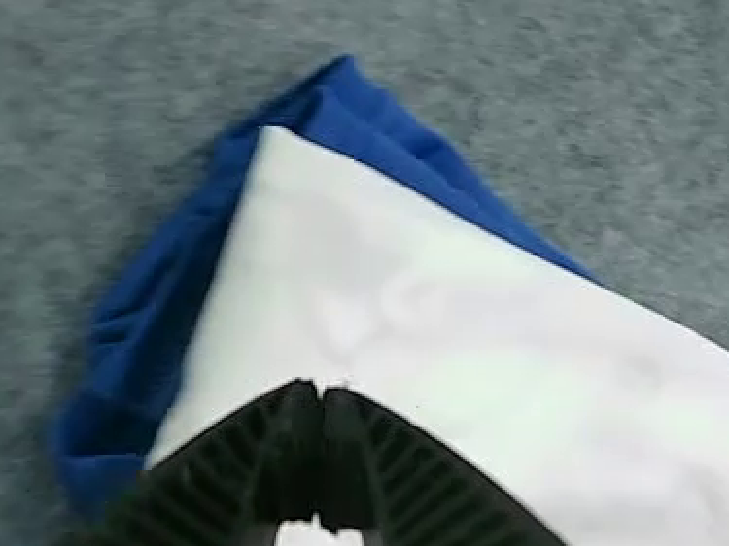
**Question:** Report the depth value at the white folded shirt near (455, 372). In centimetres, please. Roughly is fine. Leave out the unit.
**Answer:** 24

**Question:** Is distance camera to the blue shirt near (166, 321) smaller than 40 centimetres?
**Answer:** yes

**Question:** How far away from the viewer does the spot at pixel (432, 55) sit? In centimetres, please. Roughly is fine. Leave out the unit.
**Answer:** 29

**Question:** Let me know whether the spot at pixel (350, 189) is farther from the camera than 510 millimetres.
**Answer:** no

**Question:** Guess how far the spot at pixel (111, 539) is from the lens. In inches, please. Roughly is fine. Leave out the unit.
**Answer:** 4

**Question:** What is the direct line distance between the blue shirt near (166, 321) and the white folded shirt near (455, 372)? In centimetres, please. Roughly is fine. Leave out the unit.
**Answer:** 8

